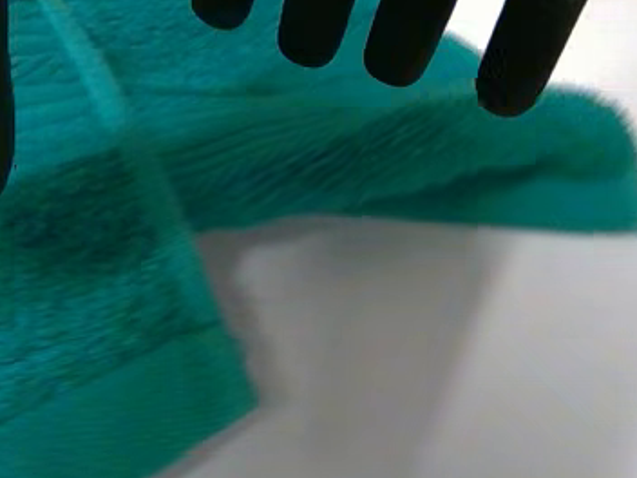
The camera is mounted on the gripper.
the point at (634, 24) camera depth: 355 millimetres.
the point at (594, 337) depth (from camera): 208 millimetres.
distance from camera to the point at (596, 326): 210 millimetres.
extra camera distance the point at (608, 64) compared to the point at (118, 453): 172 millimetres.
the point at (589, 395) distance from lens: 198 millimetres.
